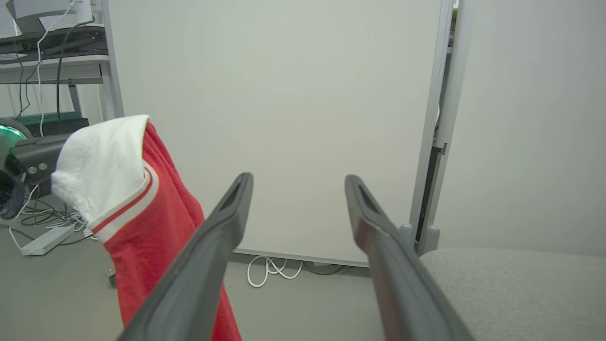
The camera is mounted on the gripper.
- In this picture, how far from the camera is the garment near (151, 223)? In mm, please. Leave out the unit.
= 161
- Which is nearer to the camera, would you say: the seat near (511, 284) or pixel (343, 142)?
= seat near (511, 284)
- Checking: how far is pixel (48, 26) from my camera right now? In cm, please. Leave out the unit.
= 87.4
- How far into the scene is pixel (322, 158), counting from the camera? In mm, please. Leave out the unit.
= 707
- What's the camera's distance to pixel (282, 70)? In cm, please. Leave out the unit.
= 65.0
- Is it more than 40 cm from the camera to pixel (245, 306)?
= Yes
